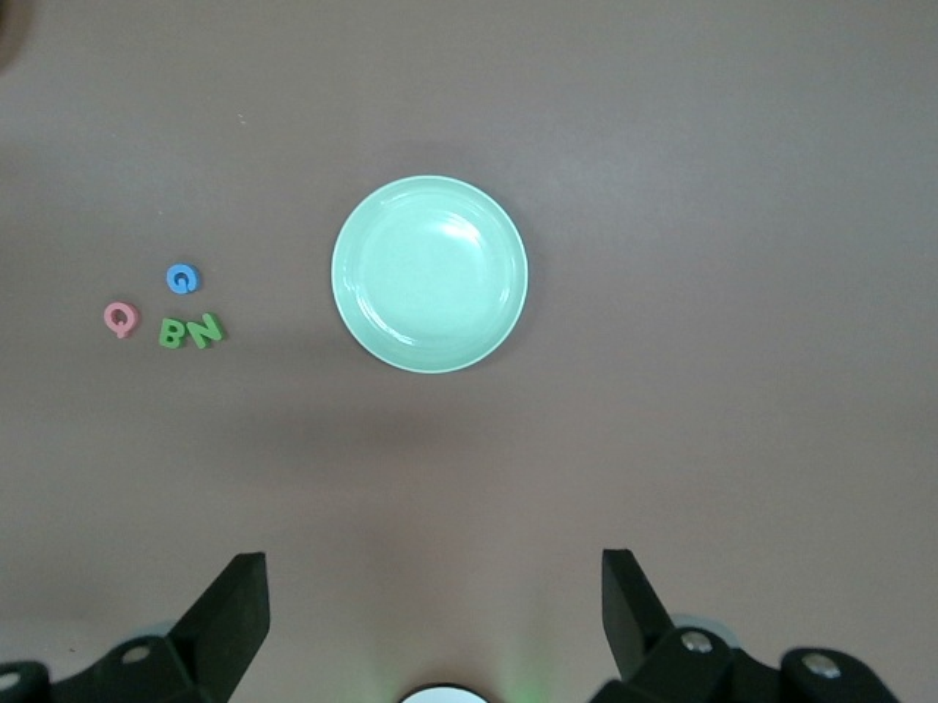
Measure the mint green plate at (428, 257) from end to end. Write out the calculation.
True size ≈ 19.8 cm
Opposite edges: (429, 176), (429, 372)
Size in the image = 372 - 176 = 196 px
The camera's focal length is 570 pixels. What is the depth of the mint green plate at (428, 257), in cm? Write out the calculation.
Distance = focal length * true size / size in the image = 570 * 19.8 / 196 = 57.6 cm
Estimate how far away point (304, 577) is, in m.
0.662
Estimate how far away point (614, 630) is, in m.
0.131
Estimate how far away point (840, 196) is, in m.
0.572
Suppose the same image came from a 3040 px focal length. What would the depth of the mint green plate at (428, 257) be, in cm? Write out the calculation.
Distance = focal length * true size / size in the image = 3040 * 19.8 / 196 = 307.1 cm
